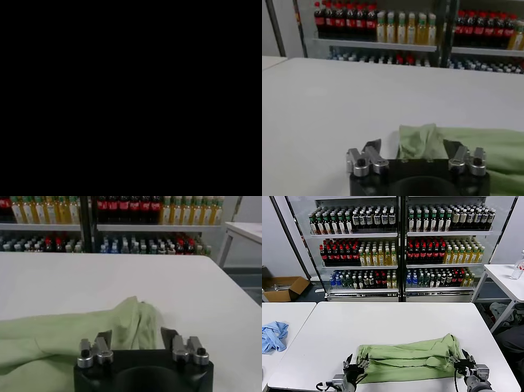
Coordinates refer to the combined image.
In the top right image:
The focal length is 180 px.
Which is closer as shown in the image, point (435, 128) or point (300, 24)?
point (435, 128)

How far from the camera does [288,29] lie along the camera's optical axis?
1.914 m

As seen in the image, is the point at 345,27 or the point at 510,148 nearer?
the point at 510,148

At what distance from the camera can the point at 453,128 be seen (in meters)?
0.313

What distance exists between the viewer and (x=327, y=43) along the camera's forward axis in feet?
4.275

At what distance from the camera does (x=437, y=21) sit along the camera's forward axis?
4.098 ft

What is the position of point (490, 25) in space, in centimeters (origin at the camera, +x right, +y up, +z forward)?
(68.7, 51.1, 119.8)

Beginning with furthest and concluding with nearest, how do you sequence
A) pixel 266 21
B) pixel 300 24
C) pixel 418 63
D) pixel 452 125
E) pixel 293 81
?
pixel 266 21 → pixel 418 63 → pixel 300 24 → pixel 293 81 → pixel 452 125

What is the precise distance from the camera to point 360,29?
127.1cm

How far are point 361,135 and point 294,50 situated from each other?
209.0 centimetres

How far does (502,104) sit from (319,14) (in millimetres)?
1284

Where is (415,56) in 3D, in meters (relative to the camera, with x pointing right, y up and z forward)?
(0.195, 0.353, 1.507)

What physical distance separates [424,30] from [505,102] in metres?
0.972

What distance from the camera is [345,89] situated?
445 mm

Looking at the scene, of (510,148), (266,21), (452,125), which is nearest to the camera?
(510,148)

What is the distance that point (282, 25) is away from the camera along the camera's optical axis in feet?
6.239

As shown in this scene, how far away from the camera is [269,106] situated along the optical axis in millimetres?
366

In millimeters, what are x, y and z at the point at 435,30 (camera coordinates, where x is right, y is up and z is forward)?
(304, 478, 1238)

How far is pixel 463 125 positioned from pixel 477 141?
0.157ft

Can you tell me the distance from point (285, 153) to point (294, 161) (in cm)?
2.3

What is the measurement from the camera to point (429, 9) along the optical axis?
1423 mm

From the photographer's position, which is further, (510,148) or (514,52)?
(514,52)

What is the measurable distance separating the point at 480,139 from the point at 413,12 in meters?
1.392
